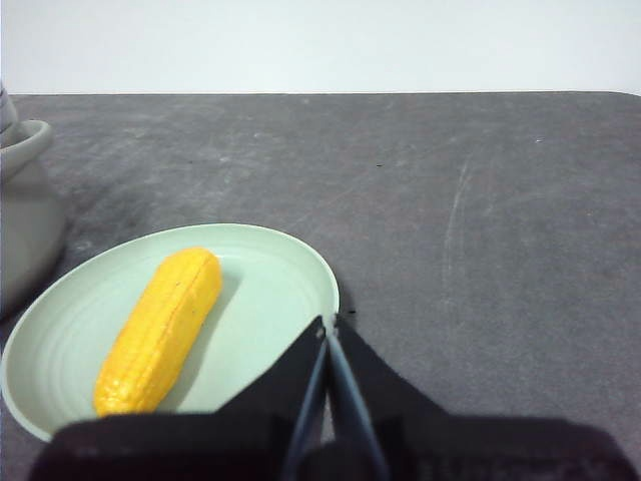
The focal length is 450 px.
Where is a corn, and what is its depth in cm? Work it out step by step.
Pixel: (143, 363)
Edge pixels: (128, 319), (187, 351)
Size in pixels = √((187 - 128)² + (351 - 319)²) = 67 px
True size ≈ 3.8 cm
Depth = focal length × true size / size in pixels = 450 × 3.8 / 67 = 25.5 cm
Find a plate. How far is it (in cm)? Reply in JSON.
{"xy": [278, 283], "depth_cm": 33.6}
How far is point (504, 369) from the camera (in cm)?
26.8
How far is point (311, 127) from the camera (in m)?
0.636
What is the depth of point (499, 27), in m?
0.674
